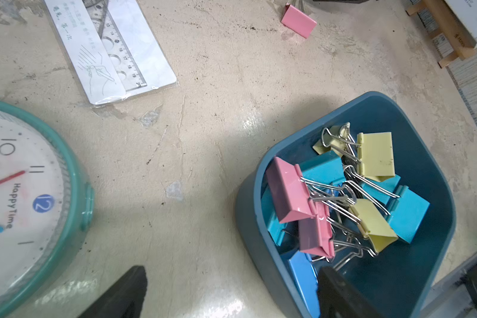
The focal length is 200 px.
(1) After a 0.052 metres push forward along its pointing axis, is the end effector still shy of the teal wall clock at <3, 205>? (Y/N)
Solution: N
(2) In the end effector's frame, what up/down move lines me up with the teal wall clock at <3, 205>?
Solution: You'd move 0.022 metres up.
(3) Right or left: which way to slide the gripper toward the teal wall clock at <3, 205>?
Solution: My answer: left.
